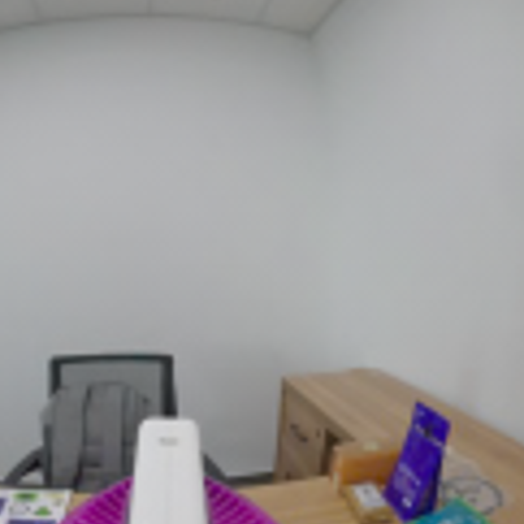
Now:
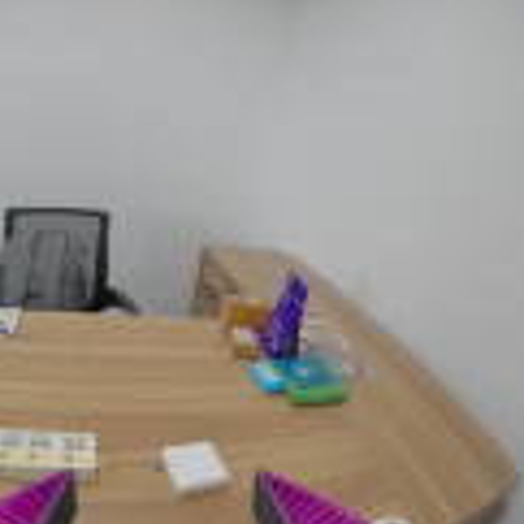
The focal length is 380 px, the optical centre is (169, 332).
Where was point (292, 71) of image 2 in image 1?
[337, 161]
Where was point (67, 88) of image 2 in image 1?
[105, 216]
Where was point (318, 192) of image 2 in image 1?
[396, 292]
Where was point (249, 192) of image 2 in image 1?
[318, 309]
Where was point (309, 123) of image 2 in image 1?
[370, 215]
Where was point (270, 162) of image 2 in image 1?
[335, 270]
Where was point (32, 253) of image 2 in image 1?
[84, 411]
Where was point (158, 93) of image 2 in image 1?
[204, 211]
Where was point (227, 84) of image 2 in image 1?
[275, 190]
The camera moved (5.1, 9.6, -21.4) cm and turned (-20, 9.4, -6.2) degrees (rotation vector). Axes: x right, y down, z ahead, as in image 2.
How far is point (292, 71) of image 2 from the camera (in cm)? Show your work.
In image 1: (337, 161)
Lens distortion: too large to triangulate
Estimated depth ≈ 159.3 cm
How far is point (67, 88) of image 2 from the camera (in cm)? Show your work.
In image 1: (105, 216)
Lens distortion: too large to triangulate
Estimated depth ≈ 150.0 cm
